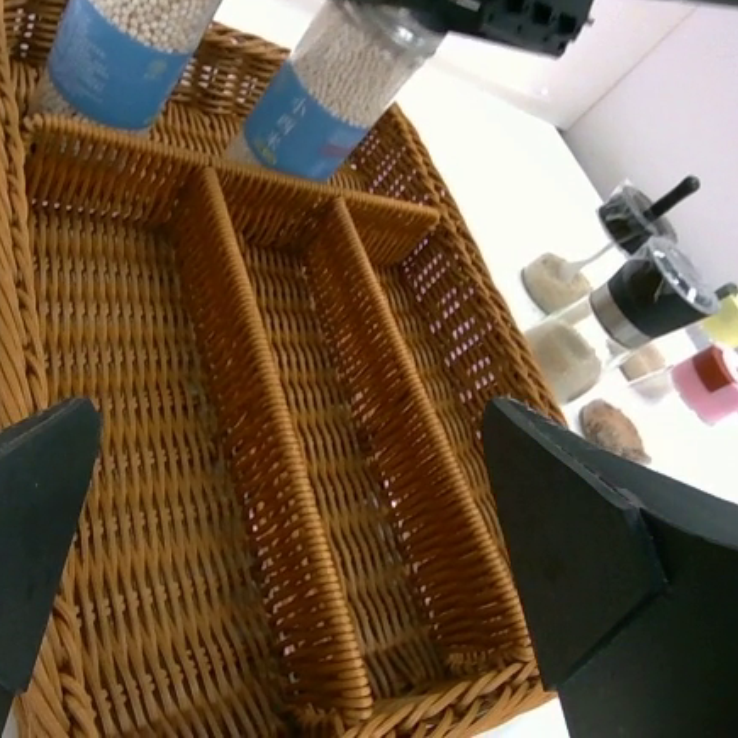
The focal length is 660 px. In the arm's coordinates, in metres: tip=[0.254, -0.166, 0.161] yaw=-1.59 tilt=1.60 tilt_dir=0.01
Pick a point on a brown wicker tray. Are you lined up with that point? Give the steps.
Brown wicker tray: at (5, 314)
Spot straight below the gripper: (91, 603)
Offset right in the picture ≈ -0.063 m
Offset up in the picture ≈ 0.068 m
Picture right, in the arm's axes = (cos(yaw), sin(yaw)) = (cos(-1.59), sin(-1.59)) = (-0.019, -1.000)
Picture up, in the arm's axes = (-sin(yaw), cos(yaw)) = (1.000, -0.019)
Move = offset right * picture right + offset up * picture up = -0.063 * (-0.019, -1.000) + 0.068 * (1.000, -0.019) = (0.069, 0.062) m
New position = tip + move = (0.254, -0.166) + (0.069, 0.062) = (0.323, -0.104) m
Distance to move = sqrt(0.069^2 + 0.062^2) = 0.093 m
Lined up (within 0.02 m)? 0.093 >= 0.02, so no
